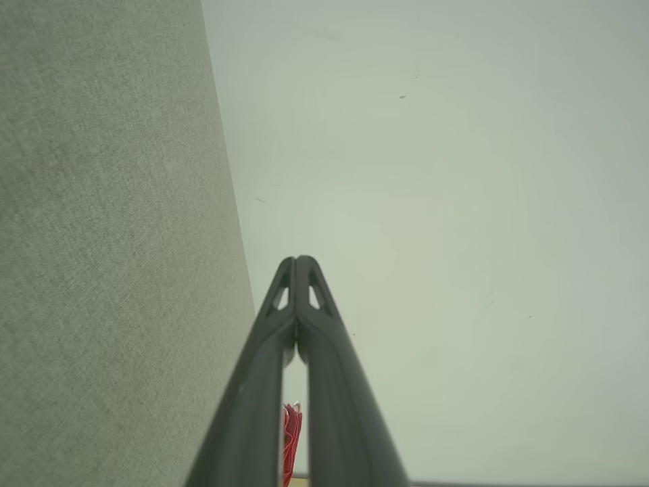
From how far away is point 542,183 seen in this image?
1.160 ft

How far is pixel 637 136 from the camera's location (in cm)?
38.3

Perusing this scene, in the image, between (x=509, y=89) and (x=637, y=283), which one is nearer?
(x=509, y=89)

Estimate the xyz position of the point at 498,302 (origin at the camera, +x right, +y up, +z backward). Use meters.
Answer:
(0.201, -0.068, -0.394)

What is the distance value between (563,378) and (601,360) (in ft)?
0.188

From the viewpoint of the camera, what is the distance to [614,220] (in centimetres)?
40.6

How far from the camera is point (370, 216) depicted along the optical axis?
1.373ft

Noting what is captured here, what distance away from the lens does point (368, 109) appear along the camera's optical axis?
1.236 ft

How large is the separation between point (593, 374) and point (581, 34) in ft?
1.460

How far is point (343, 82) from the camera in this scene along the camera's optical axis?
1.227 ft

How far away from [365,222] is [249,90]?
0.213 metres

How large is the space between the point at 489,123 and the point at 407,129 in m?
0.078

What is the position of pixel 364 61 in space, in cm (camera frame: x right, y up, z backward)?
(4.2, 19.7, -36.5)

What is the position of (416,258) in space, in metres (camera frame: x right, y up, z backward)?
(0.115, -0.019, -0.428)

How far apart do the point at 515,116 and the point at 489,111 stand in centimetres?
2.7

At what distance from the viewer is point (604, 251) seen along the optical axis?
1.359ft

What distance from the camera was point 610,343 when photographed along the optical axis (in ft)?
1.549

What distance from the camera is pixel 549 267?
0.374m

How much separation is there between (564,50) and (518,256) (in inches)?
8.23
